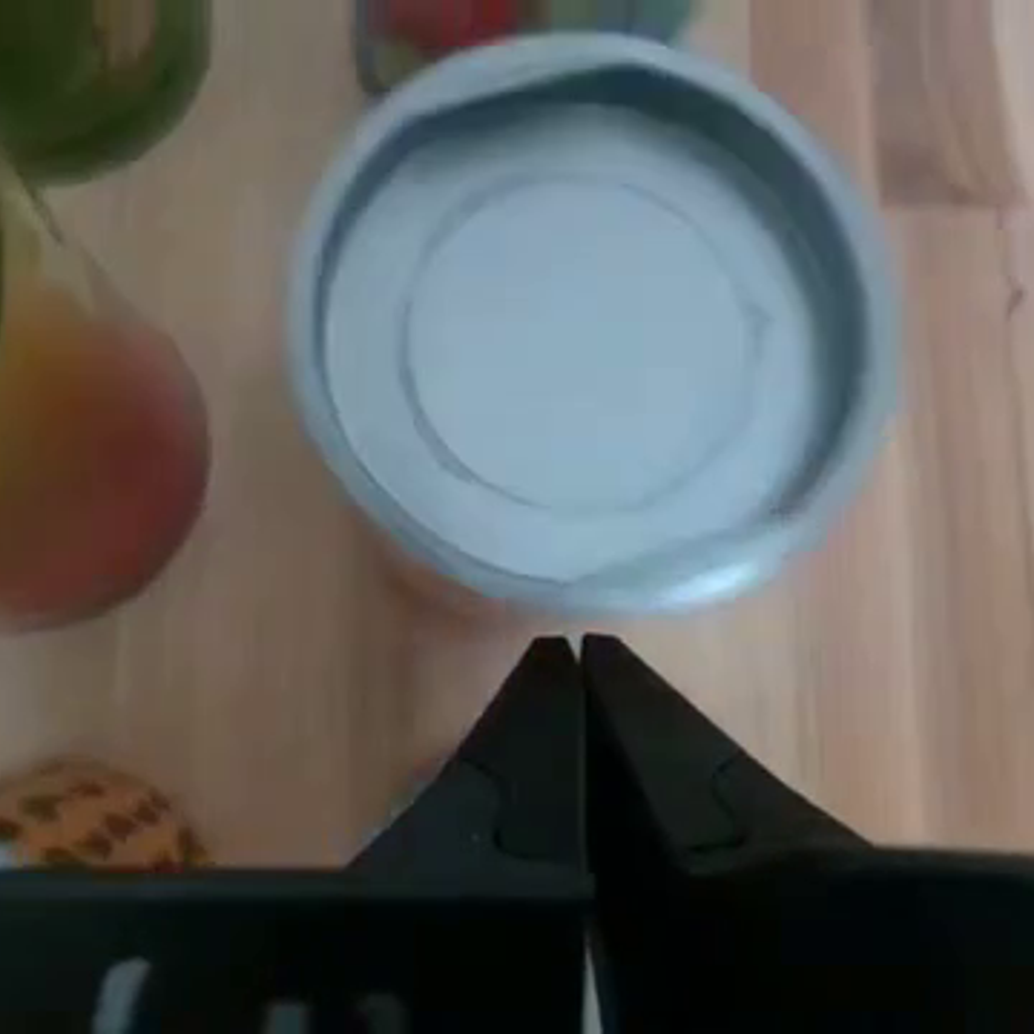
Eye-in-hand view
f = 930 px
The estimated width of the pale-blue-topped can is 6.5 cm.
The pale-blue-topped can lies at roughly 10.4 cm from the camera.
